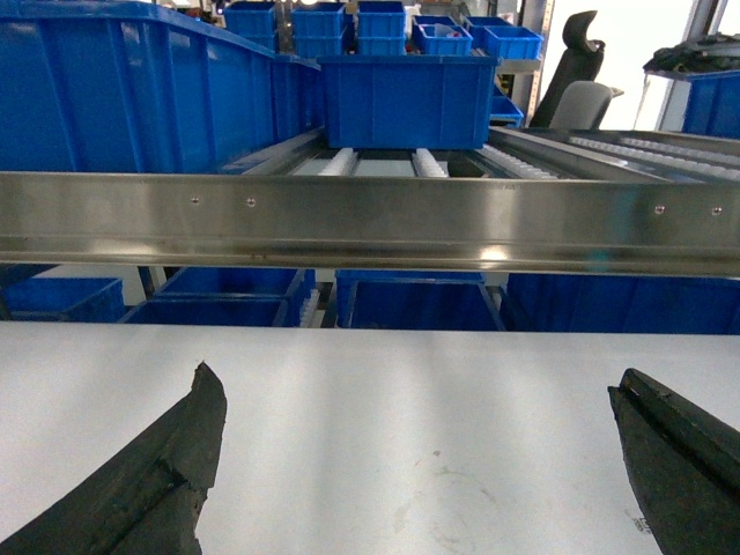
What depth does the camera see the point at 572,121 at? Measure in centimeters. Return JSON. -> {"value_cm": 146.4}
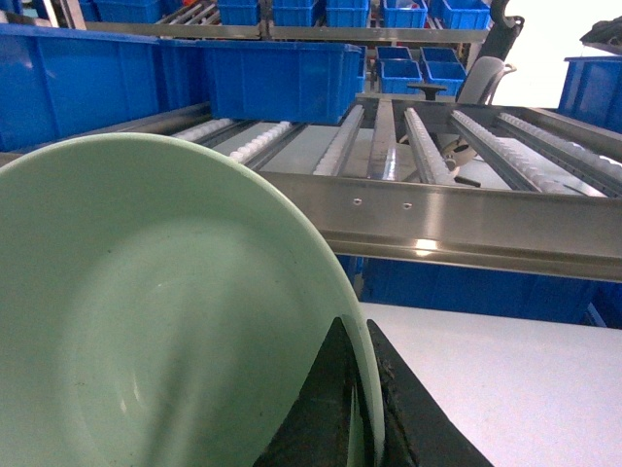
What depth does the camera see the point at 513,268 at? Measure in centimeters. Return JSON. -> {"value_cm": 48.7}
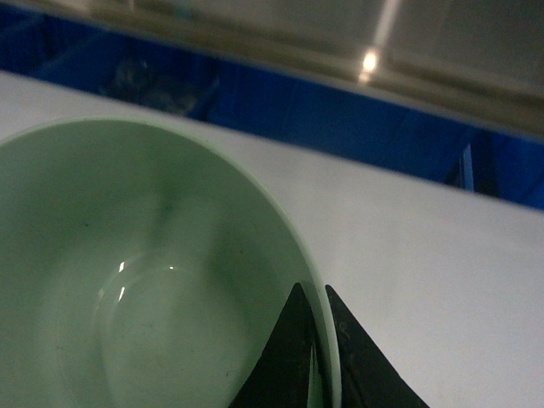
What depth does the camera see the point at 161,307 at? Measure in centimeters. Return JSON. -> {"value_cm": 12.5}
